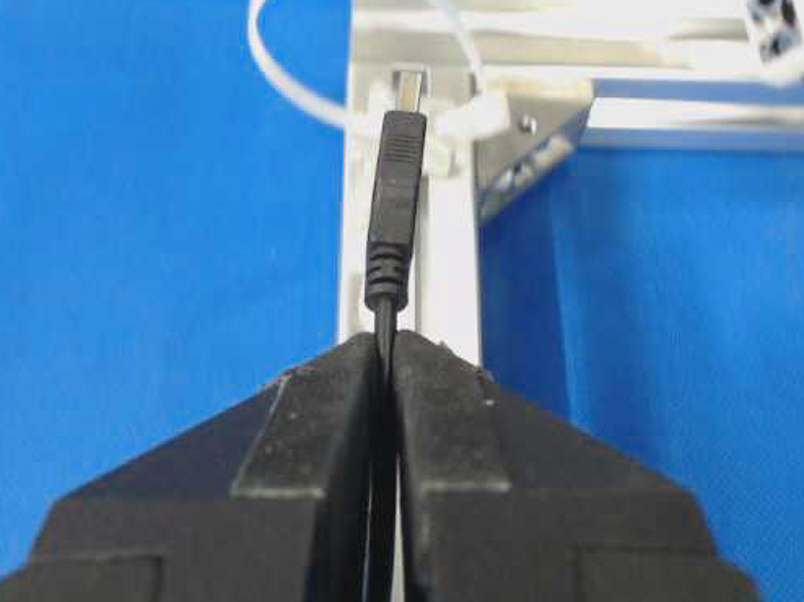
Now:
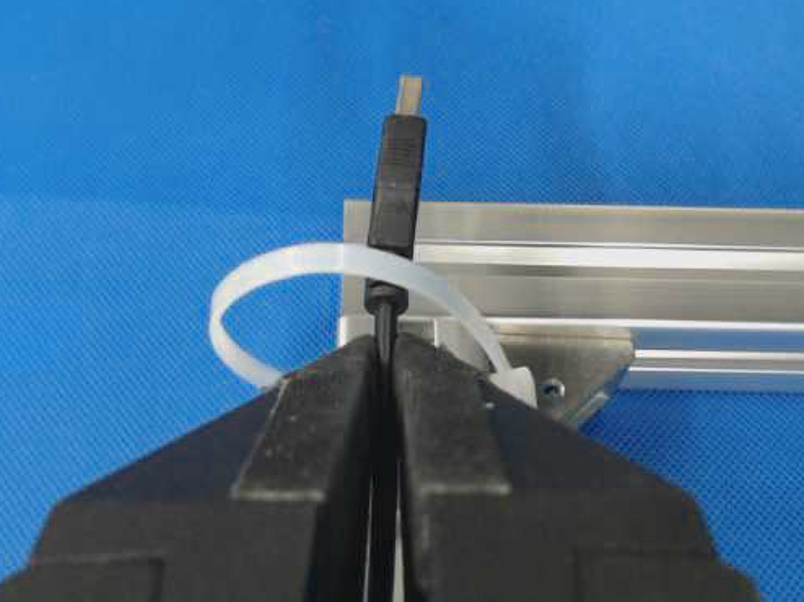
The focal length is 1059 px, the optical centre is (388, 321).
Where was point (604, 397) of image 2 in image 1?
[569, 148]
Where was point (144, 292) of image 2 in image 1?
[182, 68]
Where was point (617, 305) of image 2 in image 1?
[580, 60]
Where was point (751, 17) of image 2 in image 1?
out of view
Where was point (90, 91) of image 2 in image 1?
out of view
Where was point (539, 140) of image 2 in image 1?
out of view
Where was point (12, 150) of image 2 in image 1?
out of view
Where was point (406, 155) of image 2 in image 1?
moved
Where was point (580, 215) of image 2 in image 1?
out of view
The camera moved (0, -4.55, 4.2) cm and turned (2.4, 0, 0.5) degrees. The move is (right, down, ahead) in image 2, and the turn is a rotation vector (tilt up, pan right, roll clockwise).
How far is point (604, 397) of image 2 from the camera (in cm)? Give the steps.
Same point in image 1: (569, 148)
Lens distortion: small
Corrected for the turn = (569, 148) rotated by (-2.4, 0, -0.5) degrees = (567, 192)
Parallax in y = 192 − 397 = -205 px
Pixels from centre = 192 − 321 = -129 px
Depth = (focal length × move down − pixels from centre × move ahead) ÷ parallax = (1059 × (-4.55) − (-129) × 4.2) ÷ (-205) = (-4818.45 − (-541.8)) ÷ (-205) = -4276.65 ÷ (-205) = 20.9 cm
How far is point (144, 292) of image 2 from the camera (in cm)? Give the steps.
Same point in image 1: (182, 68)
Lens distortion: small
Corrected for the turn = (182, 68) rotated by (-2.4, 0, -0.5) degrees = (182, 116)
Parallax in y = 116 − 292 = -176 px
Pixels from centre = 116 − 321 = -205 px
Depth = (focal length × move down − pixels from centre × move ahead) ÷ parallax = (1059 × (-4.55) − (-205) × 4.2) ÷ (-176) = (-4818.45 − (-861)) ÷ (-176) = -3957.45 ÷ (-176) = 22.5 cm
